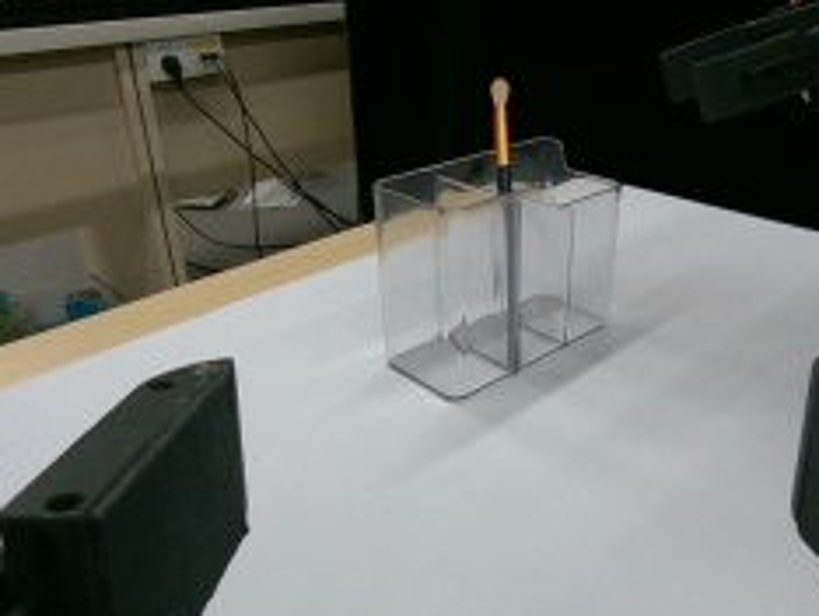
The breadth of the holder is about 142 millimetres.
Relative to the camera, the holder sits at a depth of 367 millimetres.
